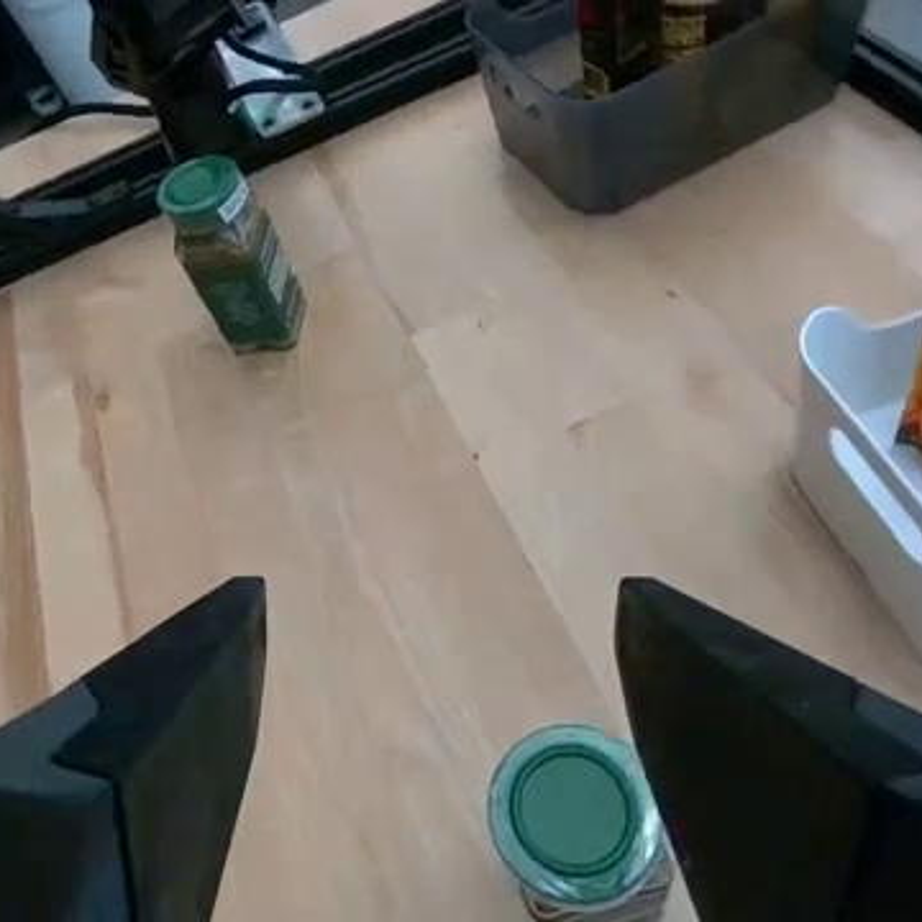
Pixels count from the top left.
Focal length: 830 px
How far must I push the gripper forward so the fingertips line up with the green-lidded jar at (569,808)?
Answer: Around 7.4 cm forward.
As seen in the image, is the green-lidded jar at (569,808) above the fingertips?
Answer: No.
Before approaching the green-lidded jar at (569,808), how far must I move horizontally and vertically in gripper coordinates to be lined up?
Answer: You'd move 4.3 cm right and 10.4 cm down.
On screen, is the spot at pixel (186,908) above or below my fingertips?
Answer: In the photo, the spot at pixel (186,908) is below the fingertips.
